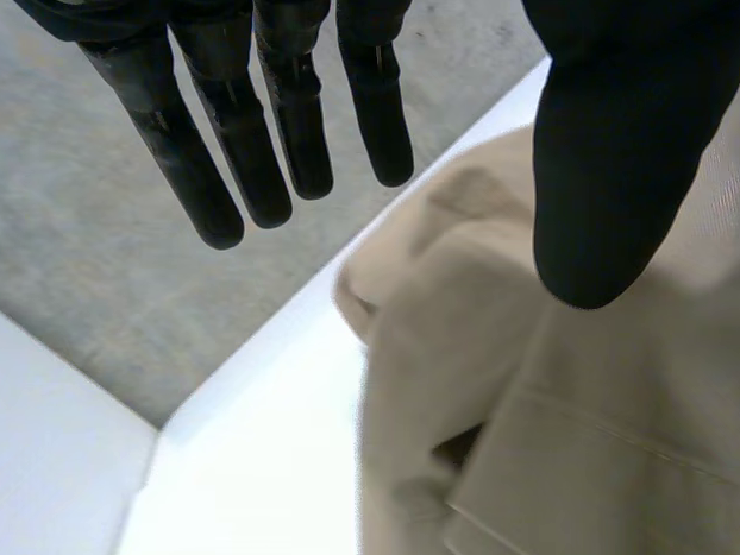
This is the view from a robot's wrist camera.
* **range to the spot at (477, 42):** 0.695 metres.
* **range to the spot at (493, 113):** 0.688 metres.
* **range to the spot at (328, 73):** 0.646 metres.
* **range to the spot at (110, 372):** 0.644 metres.
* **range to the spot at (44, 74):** 0.556 metres.
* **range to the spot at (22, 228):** 0.581 metres.
